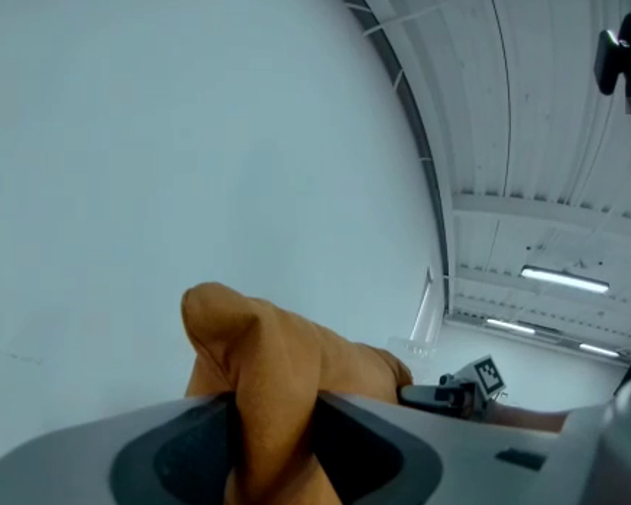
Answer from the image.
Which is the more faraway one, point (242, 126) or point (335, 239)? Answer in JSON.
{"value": "point (335, 239)"}
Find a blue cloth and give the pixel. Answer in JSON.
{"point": null}
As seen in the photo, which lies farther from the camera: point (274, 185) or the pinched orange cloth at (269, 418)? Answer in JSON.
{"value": "point (274, 185)"}
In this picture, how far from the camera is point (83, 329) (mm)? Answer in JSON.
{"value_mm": 201}
